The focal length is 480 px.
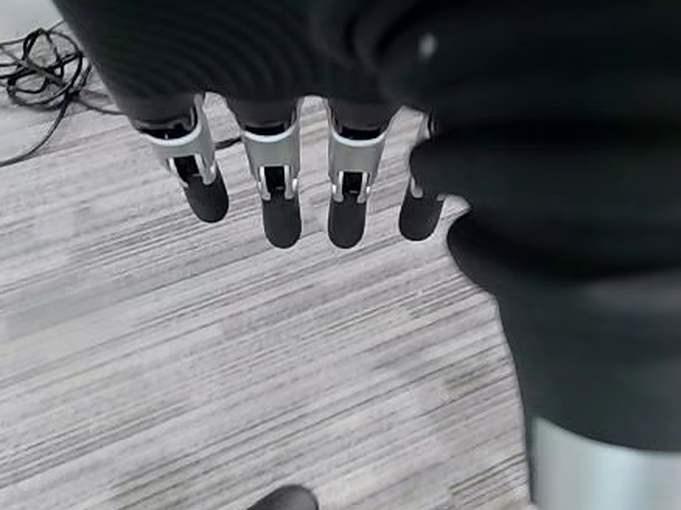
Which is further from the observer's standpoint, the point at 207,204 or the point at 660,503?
the point at 207,204

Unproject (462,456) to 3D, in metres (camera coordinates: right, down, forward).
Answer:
(0.149, 0.248, 0.583)

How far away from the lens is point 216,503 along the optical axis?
538 mm

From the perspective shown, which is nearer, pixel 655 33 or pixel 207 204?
pixel 655 33

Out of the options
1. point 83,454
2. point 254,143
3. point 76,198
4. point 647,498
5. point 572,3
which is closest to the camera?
point 572,3

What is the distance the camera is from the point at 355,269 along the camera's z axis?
0.685m

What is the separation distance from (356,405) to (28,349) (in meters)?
0.421

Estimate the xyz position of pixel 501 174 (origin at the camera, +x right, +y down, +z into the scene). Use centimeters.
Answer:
(2.3, -1.1, 7.3)

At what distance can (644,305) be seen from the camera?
72mm

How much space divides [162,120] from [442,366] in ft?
1.896

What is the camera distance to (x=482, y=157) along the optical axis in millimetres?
74

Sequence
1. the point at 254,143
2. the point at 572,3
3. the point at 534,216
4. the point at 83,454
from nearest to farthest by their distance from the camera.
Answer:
the point at 572,3 → the point at 534,216 → the point at 254,143 → the point at 83,454

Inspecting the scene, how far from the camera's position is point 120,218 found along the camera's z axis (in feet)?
2.268

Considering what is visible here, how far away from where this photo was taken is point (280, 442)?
575 millimetres

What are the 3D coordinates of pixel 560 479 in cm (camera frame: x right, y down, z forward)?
(4.8, 5.0, 10.5)

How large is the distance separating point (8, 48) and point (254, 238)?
20.39 inches

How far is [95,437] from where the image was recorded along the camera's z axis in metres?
0.559

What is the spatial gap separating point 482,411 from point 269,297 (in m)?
0.313

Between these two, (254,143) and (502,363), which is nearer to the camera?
(254,143)

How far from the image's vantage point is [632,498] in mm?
97

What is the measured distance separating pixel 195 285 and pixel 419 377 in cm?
32.2

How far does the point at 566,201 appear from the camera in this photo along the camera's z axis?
7.0 centimetres

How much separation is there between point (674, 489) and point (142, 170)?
2.447 ft
